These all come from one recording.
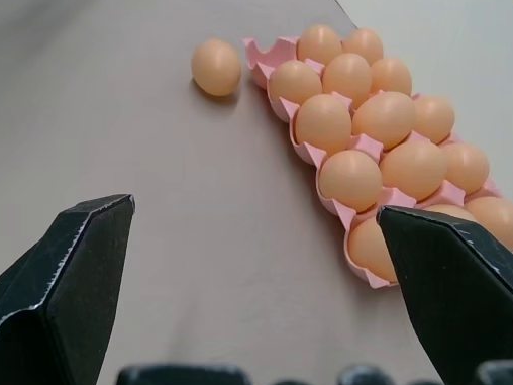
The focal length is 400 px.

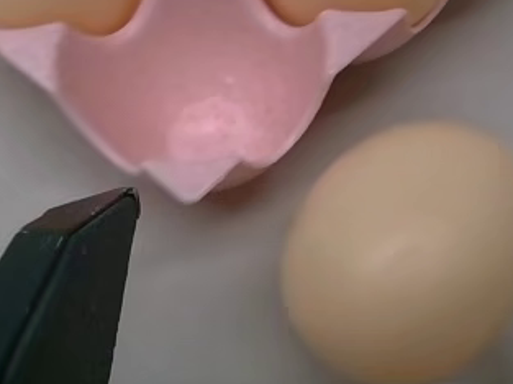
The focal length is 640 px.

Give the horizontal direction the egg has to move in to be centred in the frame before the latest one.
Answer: left
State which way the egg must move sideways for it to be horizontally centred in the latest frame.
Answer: left
